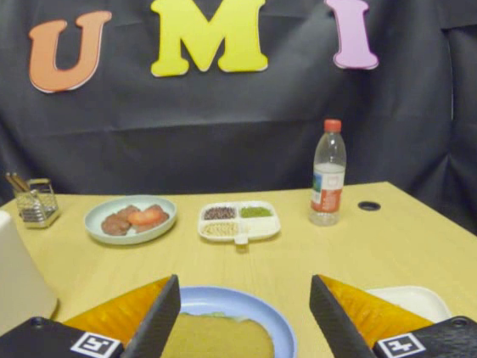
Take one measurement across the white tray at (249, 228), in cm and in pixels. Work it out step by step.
Physical size ≈ 15.9 cm
Opposite edges: (197, 225), (279, 220)
Size in the image = √((279 - 197)² + (225 - 220)²) = 82 px
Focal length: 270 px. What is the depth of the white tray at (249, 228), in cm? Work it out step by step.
Depth = focal length · physical size / size in the image = 270 · 15.9 / 82 = 52.4 cm
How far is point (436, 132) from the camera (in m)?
0.832
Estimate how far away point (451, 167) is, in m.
0.842
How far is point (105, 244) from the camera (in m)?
0.439
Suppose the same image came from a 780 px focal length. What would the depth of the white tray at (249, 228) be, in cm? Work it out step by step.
Depth = focal length · physical size / size in the image = 780 · 15.9 / 82 = 151.2 cm
